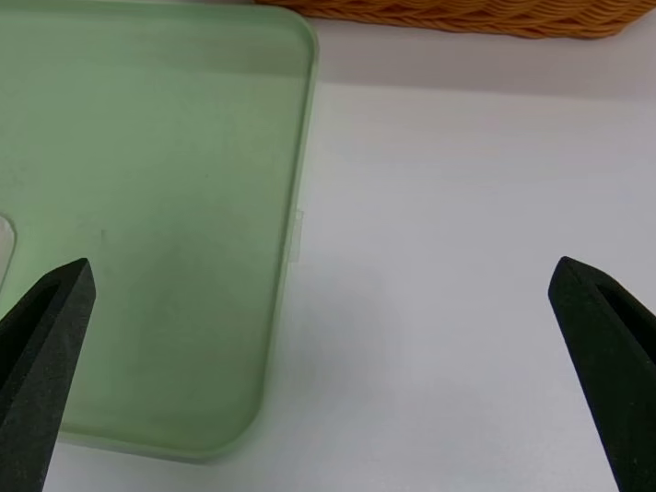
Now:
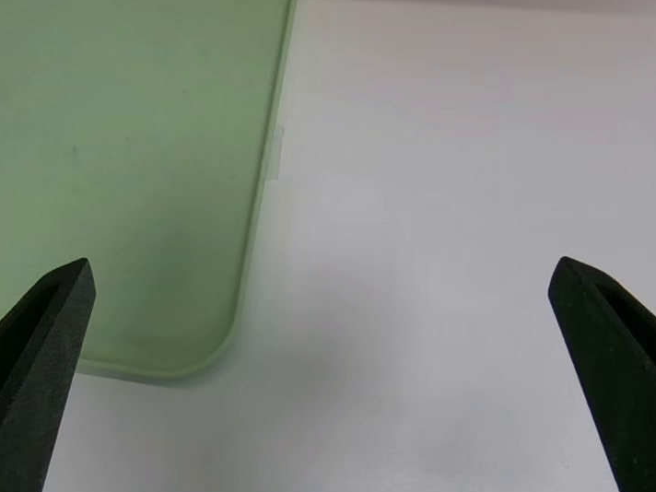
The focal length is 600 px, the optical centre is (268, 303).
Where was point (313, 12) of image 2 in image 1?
[328, 99]
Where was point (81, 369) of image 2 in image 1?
[118, 448]
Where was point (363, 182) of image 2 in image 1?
[382, 262]
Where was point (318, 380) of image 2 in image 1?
[345, 456]
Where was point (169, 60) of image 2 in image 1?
[194, 145]
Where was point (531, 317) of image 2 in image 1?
[546, 391]
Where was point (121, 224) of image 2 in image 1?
[152, 305]
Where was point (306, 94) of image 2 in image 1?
[324, 176]
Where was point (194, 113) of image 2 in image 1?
[219, 197]
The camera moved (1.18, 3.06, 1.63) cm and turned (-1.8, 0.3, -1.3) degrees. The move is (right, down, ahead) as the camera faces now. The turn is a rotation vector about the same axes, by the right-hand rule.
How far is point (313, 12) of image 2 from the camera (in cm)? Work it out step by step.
Match in image 1: (328, 99)
Lens distortion: small
Without the rotation = (328, 99) rotated by (1.8, -0.3, 1.3) degrees = (330, 79)
Shift in y = 79 - 12 = 67 px
Pixels from centre = 79 - 303 = -224 px
Depth = (focal length * move down - pixels from centre * move ahead) / shift = (600 * 3.06 - (-224) * 1.63) / 67 = (1836 - (-365.12)) / 67 = 2201.12 / 67 = 32.9 cm
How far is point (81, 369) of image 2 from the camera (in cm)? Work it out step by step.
Match in image 1: (118, 448)
Lens distortion: small
Without the rotation = (118, 448) rotated by (1.8, -0.3, 1.3) degrees = (113, 425)
Shift in y = 425 - 369 = 56 px
Pixels from centre = 425 - 303 = 122 px
Depth = (focal length * move down - pixels from centre * move ahead) / shift = (600 * 3.06 - 122 * 1.63) / 56 = (1836 - 198.86) / 56 = 1637.14 / 56 = 29.2 cm
